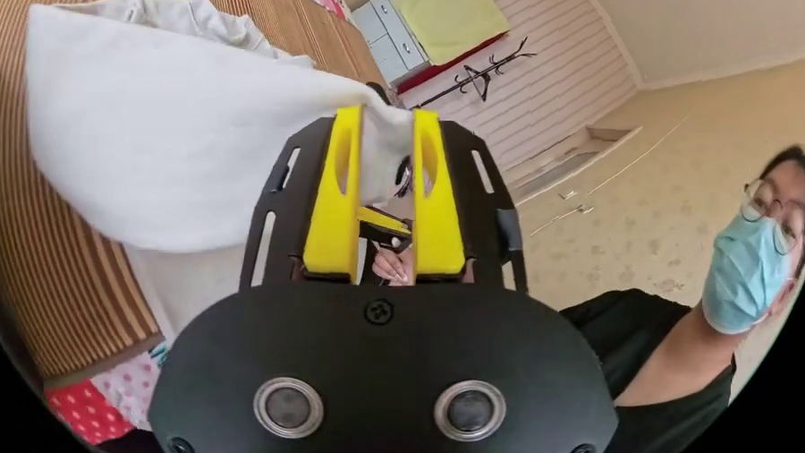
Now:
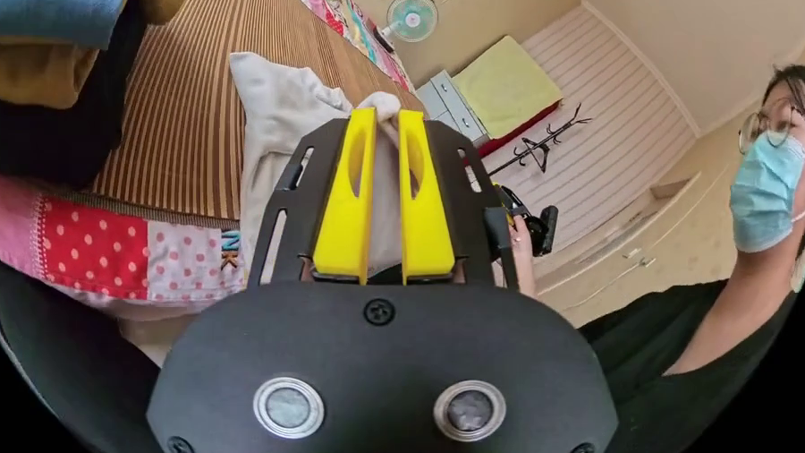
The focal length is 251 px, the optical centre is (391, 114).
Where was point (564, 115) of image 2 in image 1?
[509, 46]
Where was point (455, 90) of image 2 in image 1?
[396, 13]
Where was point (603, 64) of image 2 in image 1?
[553, 0]
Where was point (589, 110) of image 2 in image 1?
[535, 44]
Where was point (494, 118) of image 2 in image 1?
[436, 44]
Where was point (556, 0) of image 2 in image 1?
out of view
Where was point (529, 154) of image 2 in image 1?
[470, 82]
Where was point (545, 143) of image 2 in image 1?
[487, 73]
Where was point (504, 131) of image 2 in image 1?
[446, 57]
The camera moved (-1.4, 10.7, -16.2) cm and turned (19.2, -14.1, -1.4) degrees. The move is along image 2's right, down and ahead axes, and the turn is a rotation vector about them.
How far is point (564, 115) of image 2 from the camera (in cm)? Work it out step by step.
Same point in image 1: (509, 46)
Lens distortion: too large to triangulate
Estimated depth ≈ 261.8 cm
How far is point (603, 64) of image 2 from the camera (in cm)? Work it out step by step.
Same point in image 1: (553, 0)
Lens distortion: too large to triangulate
Estimated depth ≈ 251.3 cm
